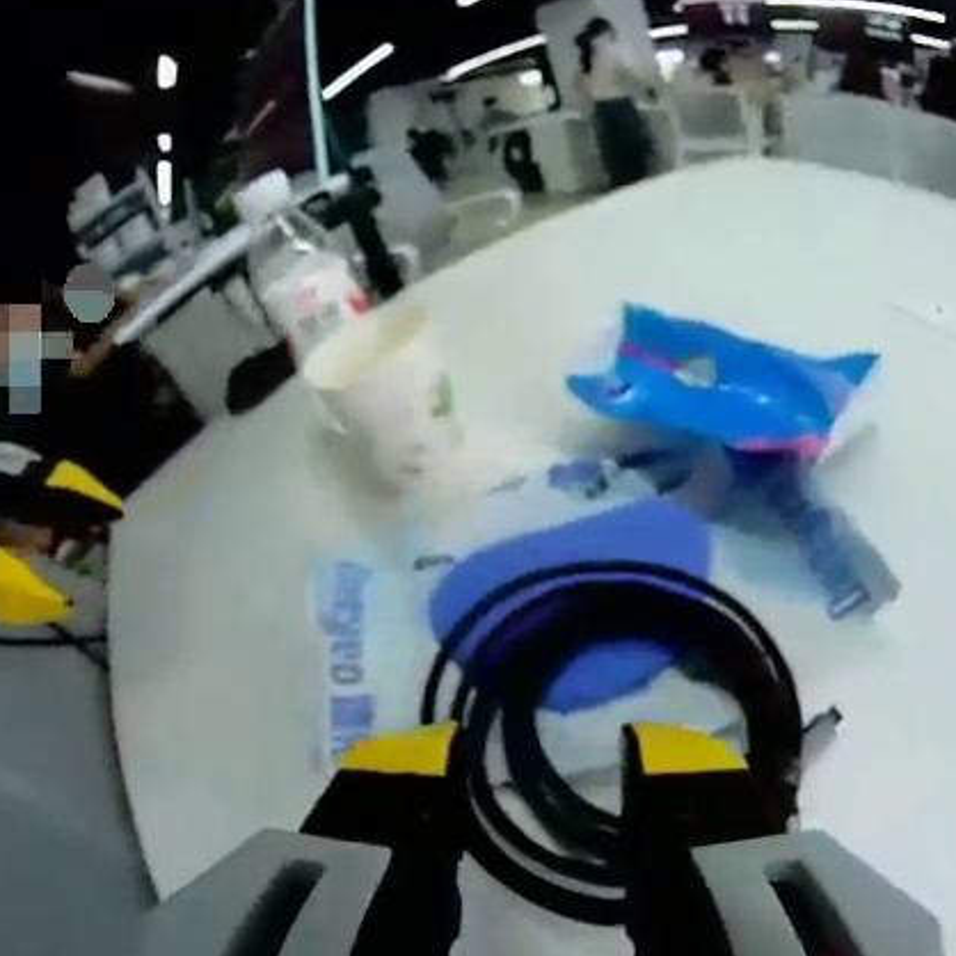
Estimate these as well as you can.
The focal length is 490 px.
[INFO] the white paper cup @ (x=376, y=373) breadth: 5.8 centimetres.
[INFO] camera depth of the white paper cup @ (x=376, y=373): 18.7 centimetres.
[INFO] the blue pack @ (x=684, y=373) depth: 21.3 centimetres.
